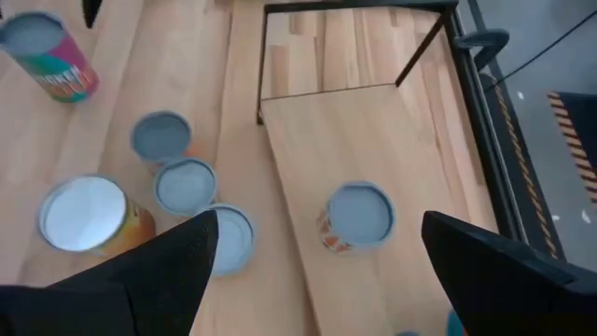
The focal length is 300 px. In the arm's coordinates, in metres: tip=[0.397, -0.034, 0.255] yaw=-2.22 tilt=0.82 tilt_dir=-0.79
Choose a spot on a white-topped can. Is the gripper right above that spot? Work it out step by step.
White-topped can: at (91, 220)
Going straight down, the gripper lands at: (270, 286)
Error right in the image ≈ -0.157 m
Error up in the image ≈ 0.040 m
Image right, in the arm's axes = (cos(yaw), sin(yaw)) = (cos(-2.22), sin(-2.22)) = (-0.605, -0.797)
Image up, in the arm's axes = (-sin(yaw), cos(yaw)) = (0.797, -0.605)
Move = error right × image right + error up × image up = -0.157 × (-0.605, -0.797) + 0.040 × (0.797, -0.605) = (0.127, 0.101) m
Goal = tip + move = (0.397, -0.034) + (0.127, 0.101) = (0.524, 0.067) m
Length of the move = √(0.127² + 0.101²) = 0.162 m
Lined up (within 0.02 m)? 0.162 ≥ 0.02, so no
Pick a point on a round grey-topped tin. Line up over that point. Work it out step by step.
Round grey-topped tin: at (185, 182)
Going straight down, the gripper lands at: (270, 286)
Error right in the image ≈ -0.099 m
Error up in the image ≈ 0.097 m
Image right, in the arm's axes = (cos(yaw), sin(yaw)) = (cos(-2.22), sin(-2.22)) = (-0.605, -0.797)
Image up, in the arm's axes = (-sin(yaw), cos(yaw)) = (0.797, -0.605)
Move = error right × image right + error up × image up = -0.099 × (-0.605, -0.797) + 0.097 × (0.797, -0.605) = (0.137, 0.020) m
Goal = tip + move = (0.397, -0.034) + (0.137, 0.020) = (0.534, -0.014) m
Length of the move = √(0.137² + 0.020²) = 0.138 m
Lined up before moving (within 0.02 m)? 0.138 ≥ 0.02, so no
